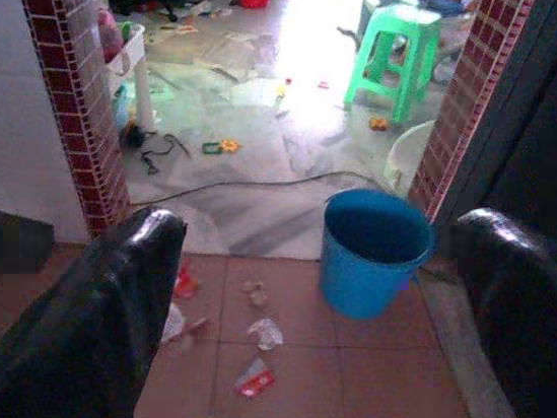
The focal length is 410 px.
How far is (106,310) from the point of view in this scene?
0.064 metres

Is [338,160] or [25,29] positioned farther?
[338,160]

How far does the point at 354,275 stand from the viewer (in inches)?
37.34

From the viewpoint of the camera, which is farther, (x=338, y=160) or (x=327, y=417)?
(x=338, y=160)

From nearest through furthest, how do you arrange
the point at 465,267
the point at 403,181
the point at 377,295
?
1. the point at 465,267
2. the point at 377,295
3. the point at 403,181

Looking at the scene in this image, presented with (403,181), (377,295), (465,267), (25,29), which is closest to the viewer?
(465,267)

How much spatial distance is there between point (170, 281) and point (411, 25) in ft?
6.006

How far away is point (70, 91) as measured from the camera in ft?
2.840

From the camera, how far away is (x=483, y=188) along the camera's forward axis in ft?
3.494

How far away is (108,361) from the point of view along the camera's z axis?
6.7 cm

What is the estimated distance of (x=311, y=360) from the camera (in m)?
0.971

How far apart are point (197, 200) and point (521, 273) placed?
1.311 metres

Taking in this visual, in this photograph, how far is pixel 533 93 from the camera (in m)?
0.899

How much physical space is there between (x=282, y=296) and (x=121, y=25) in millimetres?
985

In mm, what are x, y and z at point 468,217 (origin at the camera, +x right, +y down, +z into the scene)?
(46, 2, 99)

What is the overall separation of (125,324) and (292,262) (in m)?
1.126

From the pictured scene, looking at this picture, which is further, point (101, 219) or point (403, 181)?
point (403, 181)

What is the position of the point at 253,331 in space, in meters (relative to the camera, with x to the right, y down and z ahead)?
(-0.062, 0.302, 1.012)

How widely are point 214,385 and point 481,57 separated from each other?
971mm

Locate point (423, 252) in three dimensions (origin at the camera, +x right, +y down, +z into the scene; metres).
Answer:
(0.345, 0.102, 0.967)

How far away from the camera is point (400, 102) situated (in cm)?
179.2

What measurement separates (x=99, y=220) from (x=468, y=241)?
1131 millimetres

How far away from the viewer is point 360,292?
98.3 centimetres
